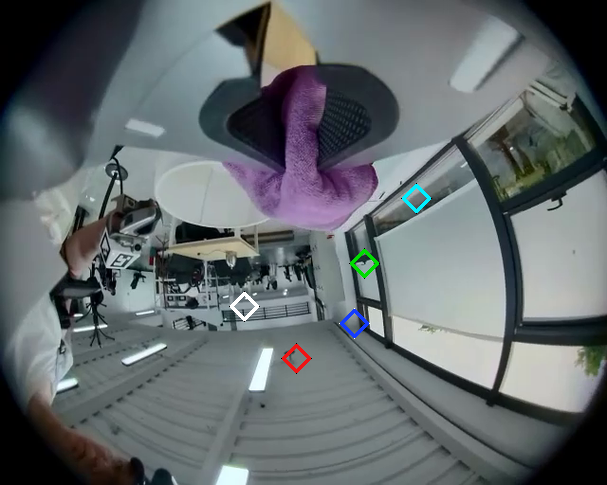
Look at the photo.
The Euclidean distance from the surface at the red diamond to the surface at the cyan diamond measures 3.34 m.
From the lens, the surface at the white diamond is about 5.98 m away.
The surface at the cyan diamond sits 1.31 m from the camera.
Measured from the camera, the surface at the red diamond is 2.43 m away.
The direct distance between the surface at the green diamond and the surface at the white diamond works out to 5.73 m.
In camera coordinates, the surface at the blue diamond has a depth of 2.76 m.
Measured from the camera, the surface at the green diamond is 2.57 m away.
